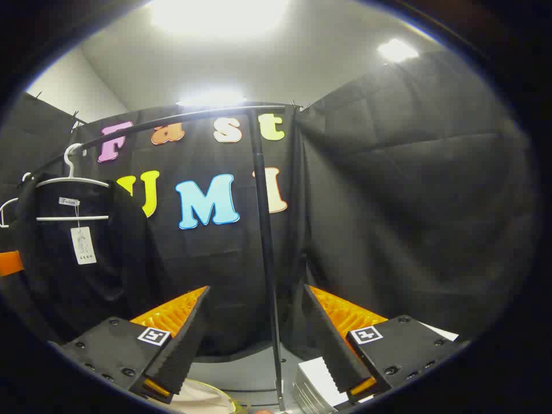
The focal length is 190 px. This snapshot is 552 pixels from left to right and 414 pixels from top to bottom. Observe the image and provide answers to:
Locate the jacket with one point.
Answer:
(77, 270)

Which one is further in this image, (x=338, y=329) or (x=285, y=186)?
(x=285, y=186)

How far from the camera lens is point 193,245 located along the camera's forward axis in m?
0.979

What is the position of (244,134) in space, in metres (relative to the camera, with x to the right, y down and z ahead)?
(-0.203, -0.555, 1.136)

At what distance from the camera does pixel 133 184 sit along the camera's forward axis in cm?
92.9

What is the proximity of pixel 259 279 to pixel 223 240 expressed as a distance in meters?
0.368

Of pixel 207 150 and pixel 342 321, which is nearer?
pixel 342 321

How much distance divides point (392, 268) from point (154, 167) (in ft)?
4.699

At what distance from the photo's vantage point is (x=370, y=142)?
65.7 centimetres

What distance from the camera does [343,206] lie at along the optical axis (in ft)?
2.800

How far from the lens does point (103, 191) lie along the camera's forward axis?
29.1 centimetres

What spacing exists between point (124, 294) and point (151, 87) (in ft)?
11.501

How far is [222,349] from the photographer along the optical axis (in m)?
0.954

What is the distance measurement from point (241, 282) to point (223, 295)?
0.529ft

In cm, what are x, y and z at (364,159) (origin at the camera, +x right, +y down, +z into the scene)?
(38.4, -22.9, 70.3)

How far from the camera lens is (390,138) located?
555 mm

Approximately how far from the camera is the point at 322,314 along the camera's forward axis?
0.315 feet
